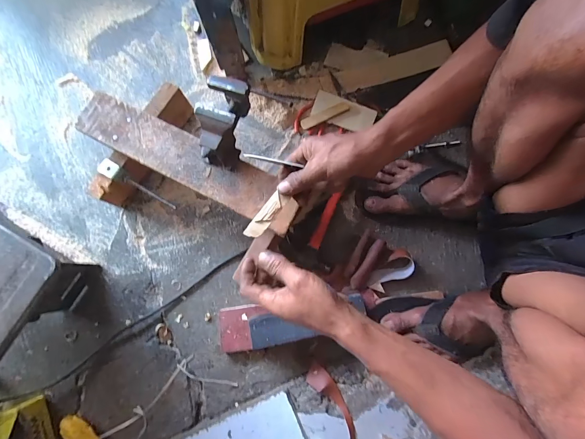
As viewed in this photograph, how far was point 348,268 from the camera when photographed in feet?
1.852

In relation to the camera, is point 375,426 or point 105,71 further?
point 105,71

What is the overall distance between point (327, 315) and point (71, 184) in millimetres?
577

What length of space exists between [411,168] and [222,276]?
413mm

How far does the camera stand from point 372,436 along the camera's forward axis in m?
0.510

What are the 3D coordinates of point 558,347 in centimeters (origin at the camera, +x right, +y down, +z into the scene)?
(20.6, 9.9, 23.5)

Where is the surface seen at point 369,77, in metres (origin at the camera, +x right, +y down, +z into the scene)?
(0.161, -0.297, 0.635)

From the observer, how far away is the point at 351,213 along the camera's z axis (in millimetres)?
594

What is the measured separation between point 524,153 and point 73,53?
2.745ft

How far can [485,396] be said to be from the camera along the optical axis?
11.88 inches

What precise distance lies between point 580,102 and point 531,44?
5.7 cm

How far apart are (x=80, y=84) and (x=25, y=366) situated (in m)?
0.551

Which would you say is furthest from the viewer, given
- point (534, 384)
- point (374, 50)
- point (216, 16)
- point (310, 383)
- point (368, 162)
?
point (374, 50)

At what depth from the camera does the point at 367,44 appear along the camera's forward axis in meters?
0.647

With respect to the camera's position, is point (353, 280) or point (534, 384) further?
point (353, 280)

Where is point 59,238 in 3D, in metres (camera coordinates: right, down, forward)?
(-0.442, 0.037, 0.576)

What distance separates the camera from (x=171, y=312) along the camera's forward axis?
1.829 ft

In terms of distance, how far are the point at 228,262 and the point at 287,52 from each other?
436 mm

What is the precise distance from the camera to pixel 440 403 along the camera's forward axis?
298 mm

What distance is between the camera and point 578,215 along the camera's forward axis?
1.125ft

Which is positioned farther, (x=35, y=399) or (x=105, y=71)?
(x=105, y=71)

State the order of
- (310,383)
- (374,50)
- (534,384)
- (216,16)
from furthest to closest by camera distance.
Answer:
(374,50)
(310,383)
(216,16)
(534,384)

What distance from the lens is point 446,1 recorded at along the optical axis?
763 millimetres
